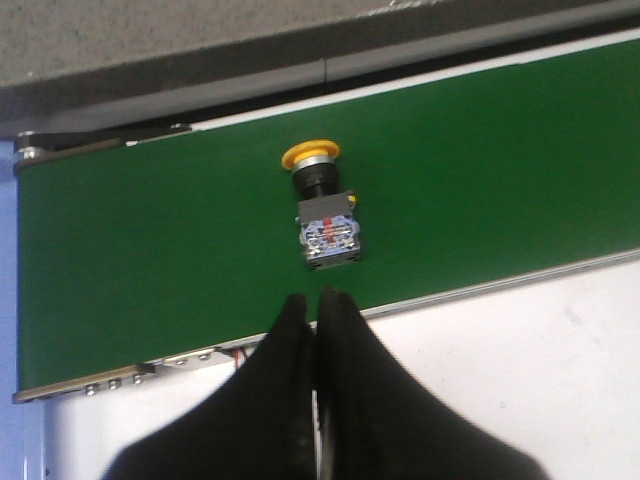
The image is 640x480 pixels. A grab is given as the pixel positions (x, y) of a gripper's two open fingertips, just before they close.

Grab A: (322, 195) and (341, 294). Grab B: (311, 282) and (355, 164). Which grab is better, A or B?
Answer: B

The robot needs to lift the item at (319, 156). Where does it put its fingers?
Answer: [[281, 214], [367, 194]]

